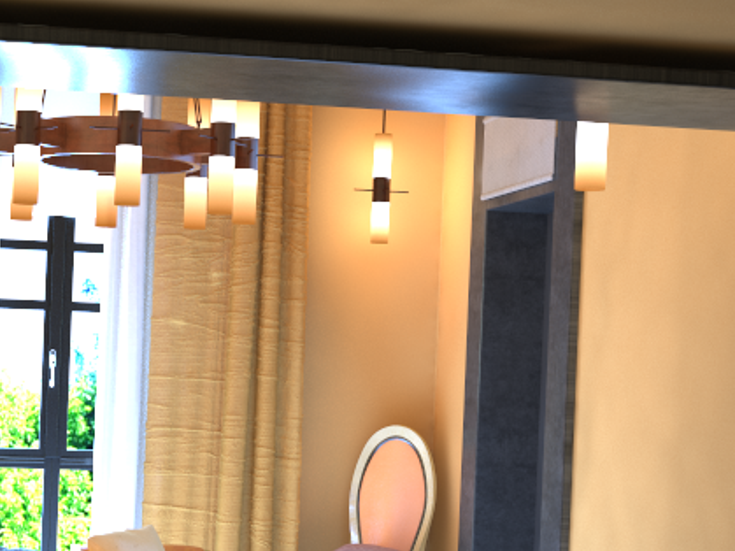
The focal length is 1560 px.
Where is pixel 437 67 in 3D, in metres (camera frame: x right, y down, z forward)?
(0.15, -0.46, 3.53)

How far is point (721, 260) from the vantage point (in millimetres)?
4987

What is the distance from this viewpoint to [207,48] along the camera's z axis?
3406 mm

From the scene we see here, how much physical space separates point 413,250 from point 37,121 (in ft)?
9.84

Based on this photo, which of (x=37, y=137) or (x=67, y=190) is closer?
(x=37, y=137)

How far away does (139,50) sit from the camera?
337cm

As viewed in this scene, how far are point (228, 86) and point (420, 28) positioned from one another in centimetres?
53

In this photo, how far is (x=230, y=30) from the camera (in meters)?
3.59

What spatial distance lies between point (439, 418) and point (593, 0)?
475 centimetres

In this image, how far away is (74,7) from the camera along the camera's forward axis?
3.38 metres

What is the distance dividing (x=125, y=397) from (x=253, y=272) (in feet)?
2.82

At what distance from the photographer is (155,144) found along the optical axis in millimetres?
5446

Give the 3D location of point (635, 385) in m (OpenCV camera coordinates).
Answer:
(0.93, 0.39, 5.55)

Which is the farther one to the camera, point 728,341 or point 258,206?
point 258,206

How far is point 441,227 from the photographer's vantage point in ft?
26.1

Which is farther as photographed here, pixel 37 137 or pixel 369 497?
pixel 369 497

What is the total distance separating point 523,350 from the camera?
7177mm

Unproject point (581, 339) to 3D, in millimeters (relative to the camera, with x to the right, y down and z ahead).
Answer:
(811, 248, 6070)

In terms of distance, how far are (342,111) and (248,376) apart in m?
1.43

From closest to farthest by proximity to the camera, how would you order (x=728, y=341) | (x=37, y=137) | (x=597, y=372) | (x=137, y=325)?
(x=728, y=341)
(x=37, y=137)
(x=597, y=372)
(x=137, y=325)

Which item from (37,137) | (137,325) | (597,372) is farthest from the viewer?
(137,325)

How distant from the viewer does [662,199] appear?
5.44 m

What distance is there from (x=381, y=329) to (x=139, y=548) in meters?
1.94
